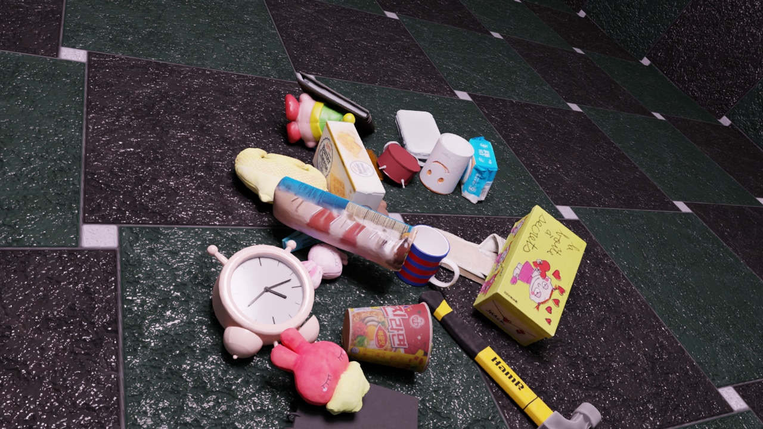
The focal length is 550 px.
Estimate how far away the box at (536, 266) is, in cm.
94.5
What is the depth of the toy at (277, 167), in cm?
96.4
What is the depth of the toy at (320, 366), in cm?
68.8
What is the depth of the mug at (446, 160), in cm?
116.4
